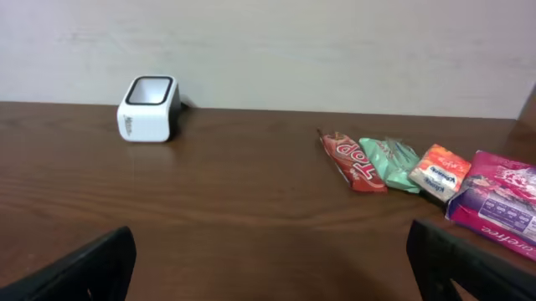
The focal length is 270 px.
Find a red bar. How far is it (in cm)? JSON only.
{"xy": [352, 160], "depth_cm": 40.7}
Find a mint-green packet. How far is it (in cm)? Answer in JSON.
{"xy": [392, 164], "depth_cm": 39.0}
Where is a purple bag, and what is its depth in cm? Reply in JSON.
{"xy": [501, 205], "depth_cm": 28.9}
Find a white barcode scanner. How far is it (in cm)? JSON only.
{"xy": [150, 109], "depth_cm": 45.6}
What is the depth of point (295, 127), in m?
0.549
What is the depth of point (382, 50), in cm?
55.3
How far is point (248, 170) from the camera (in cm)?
41.8
